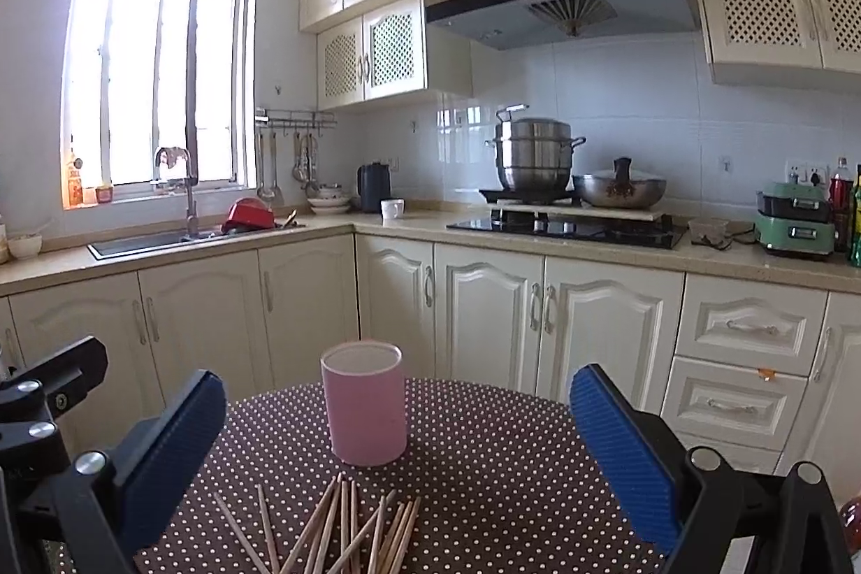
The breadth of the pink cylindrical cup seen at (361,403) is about three inches.
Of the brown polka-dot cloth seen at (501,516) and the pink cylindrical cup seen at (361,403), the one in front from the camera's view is the brown polka-dot cloth.
